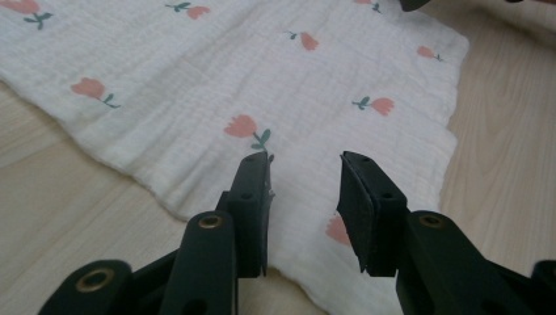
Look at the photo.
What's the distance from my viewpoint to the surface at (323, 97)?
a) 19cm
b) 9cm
a
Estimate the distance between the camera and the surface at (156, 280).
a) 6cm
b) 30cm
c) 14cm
a
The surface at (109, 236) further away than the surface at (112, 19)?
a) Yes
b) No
b
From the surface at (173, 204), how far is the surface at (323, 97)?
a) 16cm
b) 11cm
b
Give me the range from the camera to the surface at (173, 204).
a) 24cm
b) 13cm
b
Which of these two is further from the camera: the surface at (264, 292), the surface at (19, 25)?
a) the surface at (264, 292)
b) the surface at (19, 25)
b
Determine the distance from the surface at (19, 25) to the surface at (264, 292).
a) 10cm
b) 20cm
b
